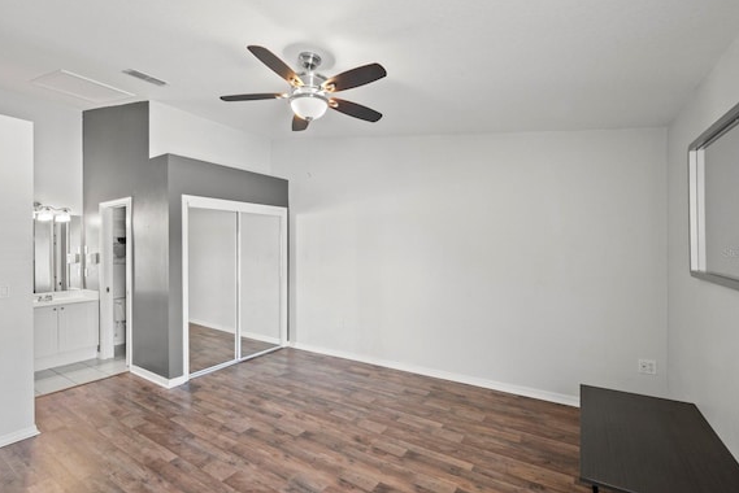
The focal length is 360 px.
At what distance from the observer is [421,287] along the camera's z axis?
162 inches

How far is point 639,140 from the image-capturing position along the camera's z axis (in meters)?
3.21

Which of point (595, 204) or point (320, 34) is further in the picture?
point (595, 204)

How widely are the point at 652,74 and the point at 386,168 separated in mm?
2560

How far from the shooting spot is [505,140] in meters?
3.69

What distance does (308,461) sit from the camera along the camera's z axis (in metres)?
2.45

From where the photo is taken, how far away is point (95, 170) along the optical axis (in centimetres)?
448

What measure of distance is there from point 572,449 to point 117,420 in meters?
3.59

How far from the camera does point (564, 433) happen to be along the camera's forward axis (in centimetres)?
289

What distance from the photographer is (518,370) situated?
3.63 meters

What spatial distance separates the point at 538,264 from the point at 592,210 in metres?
0.66

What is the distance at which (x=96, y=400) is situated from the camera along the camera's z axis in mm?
3300

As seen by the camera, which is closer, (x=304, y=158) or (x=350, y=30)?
(x=350, y=30)

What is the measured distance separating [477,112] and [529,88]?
23.1 inches

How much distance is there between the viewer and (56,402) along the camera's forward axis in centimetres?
323

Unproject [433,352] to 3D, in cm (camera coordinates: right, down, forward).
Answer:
(71, 119, 406)

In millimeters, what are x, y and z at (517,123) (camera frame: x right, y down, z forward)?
(1350, -1120, 3379)

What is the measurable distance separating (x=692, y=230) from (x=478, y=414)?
2095 mm

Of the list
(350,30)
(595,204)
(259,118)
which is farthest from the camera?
(259,118)

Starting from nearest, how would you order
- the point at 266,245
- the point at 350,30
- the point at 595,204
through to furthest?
the point at 350,30 < the point at 595,204 < the point at 266,245

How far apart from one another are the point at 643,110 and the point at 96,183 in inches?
228

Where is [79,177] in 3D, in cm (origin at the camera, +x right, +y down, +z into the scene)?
(-380, -91, 462)
